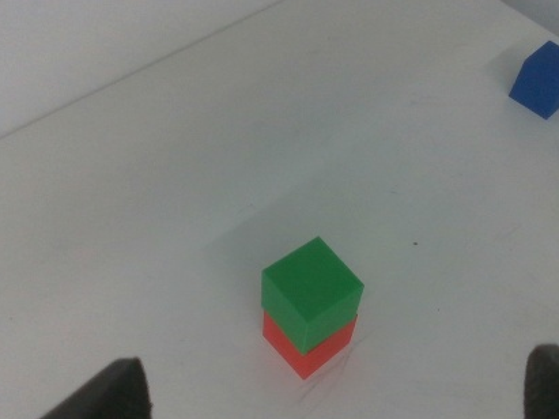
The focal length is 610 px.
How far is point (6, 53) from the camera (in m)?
0.522
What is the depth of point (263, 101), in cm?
66.9
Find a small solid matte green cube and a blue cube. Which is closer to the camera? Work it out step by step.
Small solid matte green cube: pixel (310, 285), depth ≈ 39.2 cm
Blue cube: pixel (552, 71), depth ≈ 64.1 cm
Comparison: 39.2 < 64.1
Answer: small solid matte green cube
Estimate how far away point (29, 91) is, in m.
0.559
